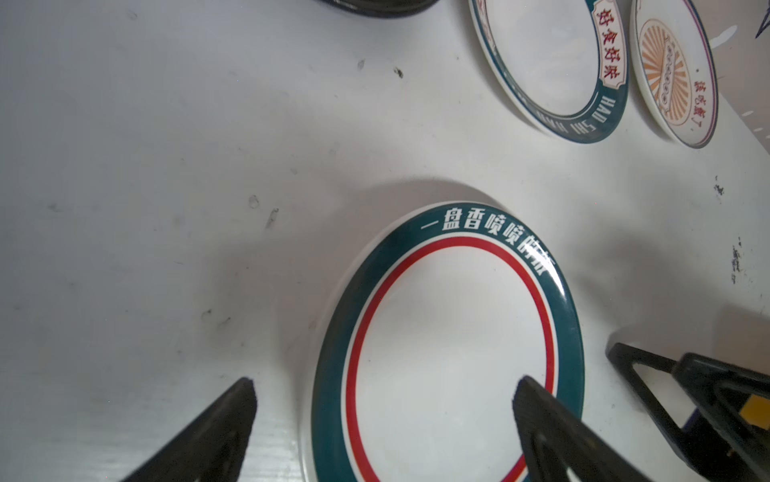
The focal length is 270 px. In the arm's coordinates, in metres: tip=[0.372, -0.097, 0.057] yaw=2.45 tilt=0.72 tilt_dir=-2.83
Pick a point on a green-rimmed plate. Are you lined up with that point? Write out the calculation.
Green-rimmed plate: at (450, 315)
Going straight down, the gripper lands at: (348, 362)
Offset right in the picture ~ 0.067 m
Offset up in the picture ~ 0.014 m
Picture right, in the arm's axes = (cos(yaw), sin(yaw)) = (cos(2.45), sin(2.45)) = (-0.770, 0.638)
Picture up, in the arm's axes = (-sin(yaw), cos(yaw)) = (-0.638, -0.770)
Move = offset right * picture right + offset up * picture up = 0.067 * (-0.770, 0.638) + 0.014 * (-0.638, -0.770) = (-0.061, 0.032) m
Goal = tip + move = (0.372, -0.097) + (-0.061, 0.032) = (0.311, -0.065) m
Length of the move = sqrt((-0.061)**2 + 0.032**2) = 0.069 m
Lined up (within 0.02 m)? 0.069 >= 0.02, so no
